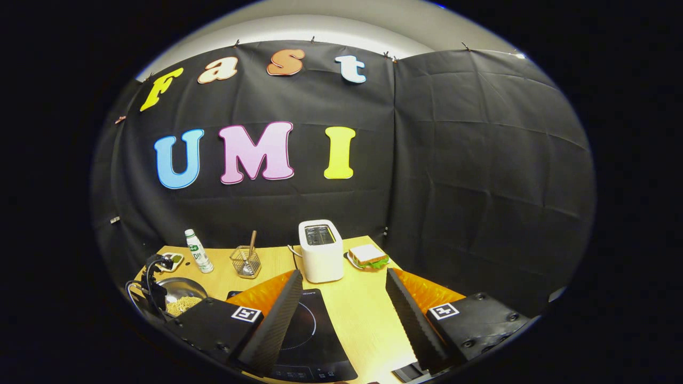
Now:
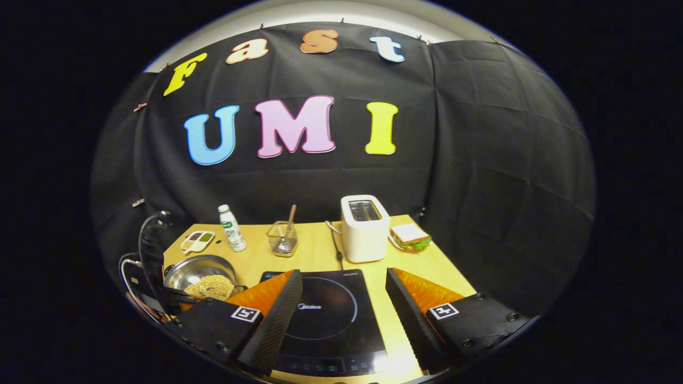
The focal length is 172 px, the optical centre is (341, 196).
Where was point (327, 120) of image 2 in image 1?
[286, 147]
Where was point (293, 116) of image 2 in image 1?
[254, 143]
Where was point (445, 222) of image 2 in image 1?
[408, 239]
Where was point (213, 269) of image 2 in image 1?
[187, 291]
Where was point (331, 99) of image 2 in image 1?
[290, 125]
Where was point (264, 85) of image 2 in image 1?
[229, 109]
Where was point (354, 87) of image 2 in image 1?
[314, 111]
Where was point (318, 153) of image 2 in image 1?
[278, 179]
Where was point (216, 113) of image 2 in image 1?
[183, 136]
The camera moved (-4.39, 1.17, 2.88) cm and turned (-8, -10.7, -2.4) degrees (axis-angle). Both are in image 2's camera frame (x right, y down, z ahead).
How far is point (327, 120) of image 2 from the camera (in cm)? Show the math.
In image 1: (286, 147)
Lens distortion: too large to triangulate
Depth by eye ≈ 71.5 cm
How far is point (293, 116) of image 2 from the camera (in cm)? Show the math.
In image 1: (254, 143)
Lens distortion: too large to triangulate
Depth by eye ≈ 67.8 cm
